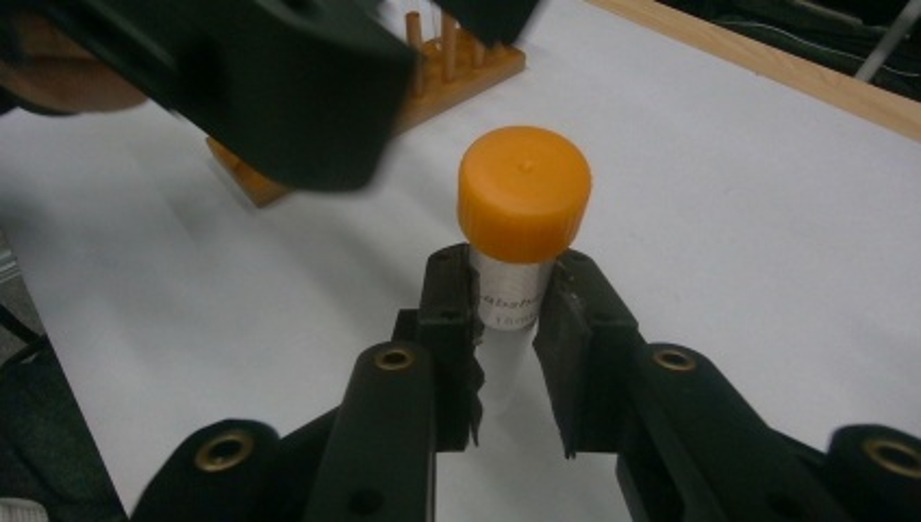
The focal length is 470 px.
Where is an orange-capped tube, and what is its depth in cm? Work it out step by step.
Location: (526, 175)
Edge pixels: (461, 228), (576, 228)
Size in pixels = 576 - 461 = 115 px
Physical size ≈ 1.5 cm
Depth = focal length · physical size / size in pixels = 470 · 1.5 / 115 = 6.1 cm
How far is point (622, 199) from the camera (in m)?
0.299
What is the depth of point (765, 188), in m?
0.306
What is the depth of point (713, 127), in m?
0.346
